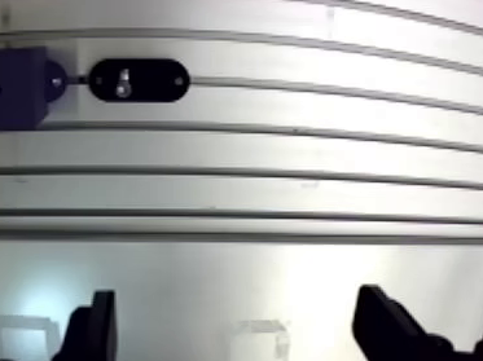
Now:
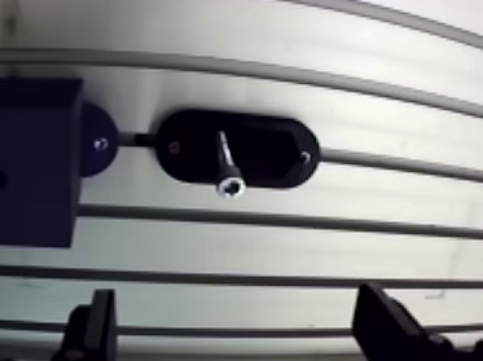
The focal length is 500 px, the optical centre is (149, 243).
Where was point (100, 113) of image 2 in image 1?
[56, 65]
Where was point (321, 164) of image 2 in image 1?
[192, 86]
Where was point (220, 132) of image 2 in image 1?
[125, 69]
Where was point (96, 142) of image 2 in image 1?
[53, 80]
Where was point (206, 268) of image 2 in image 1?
[130, 161]
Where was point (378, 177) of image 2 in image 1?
[239, 94]
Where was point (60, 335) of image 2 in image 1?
[40, 218]
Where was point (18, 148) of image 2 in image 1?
[7, 72]
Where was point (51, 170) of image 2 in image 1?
[24, 83]
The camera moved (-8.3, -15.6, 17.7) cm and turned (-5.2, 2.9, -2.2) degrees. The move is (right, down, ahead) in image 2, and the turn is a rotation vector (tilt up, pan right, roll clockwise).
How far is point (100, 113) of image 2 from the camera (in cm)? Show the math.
In image 1: (56, 65)
Lens distortion: too large to triangulate
Depth ≈ 28.7 cm
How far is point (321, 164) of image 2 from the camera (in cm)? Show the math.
In image 1: (192, 86)
Lens distortion: too large to triangulate
Depth ≈ 31.4 cm
